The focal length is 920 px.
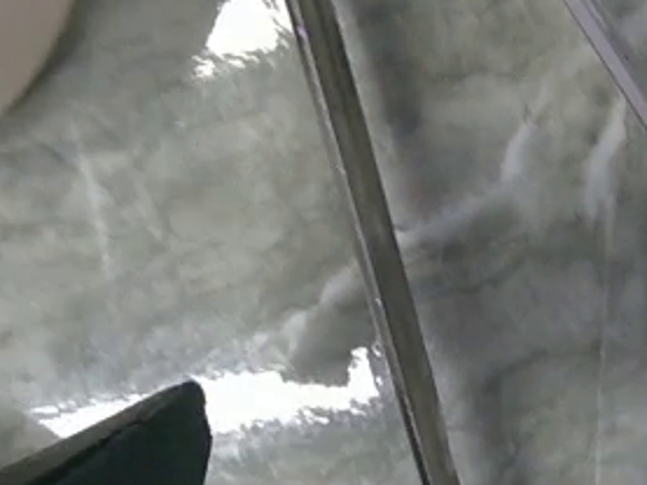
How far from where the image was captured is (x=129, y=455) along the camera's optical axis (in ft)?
0.409

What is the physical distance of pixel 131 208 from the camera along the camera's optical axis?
0.598 ft

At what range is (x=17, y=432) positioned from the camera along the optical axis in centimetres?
20.0

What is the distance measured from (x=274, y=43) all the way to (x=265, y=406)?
0.070 metres

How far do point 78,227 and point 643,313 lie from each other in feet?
0.355

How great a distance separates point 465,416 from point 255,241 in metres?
0.052

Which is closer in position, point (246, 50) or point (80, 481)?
point (80, 481)

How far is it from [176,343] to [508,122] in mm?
78

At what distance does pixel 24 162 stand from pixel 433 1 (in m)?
0.082

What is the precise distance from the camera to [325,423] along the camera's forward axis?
0.184 metres

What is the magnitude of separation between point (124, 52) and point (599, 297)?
9.7 cm

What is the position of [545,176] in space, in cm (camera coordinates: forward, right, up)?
(16.2, 4.0, 1.2)

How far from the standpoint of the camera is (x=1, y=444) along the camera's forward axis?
0.202 metres

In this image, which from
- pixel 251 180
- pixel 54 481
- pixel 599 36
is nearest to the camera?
pixel 54 481

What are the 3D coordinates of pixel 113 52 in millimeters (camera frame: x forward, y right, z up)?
(176, -37, 34)

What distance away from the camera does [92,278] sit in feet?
0.616

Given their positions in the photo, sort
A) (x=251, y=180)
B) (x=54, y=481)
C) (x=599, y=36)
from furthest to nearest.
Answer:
(x=251, y=180) → (x=599, y=36) → (x=54, y=481)

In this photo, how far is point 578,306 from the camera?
166 millimetres

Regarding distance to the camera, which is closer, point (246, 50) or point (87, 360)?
point (246, 50)

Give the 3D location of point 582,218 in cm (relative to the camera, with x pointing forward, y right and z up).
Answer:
(16.2, 4.7, 0.5)

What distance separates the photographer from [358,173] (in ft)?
0.558

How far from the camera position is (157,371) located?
0.190 m

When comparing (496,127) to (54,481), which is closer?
(54,481)
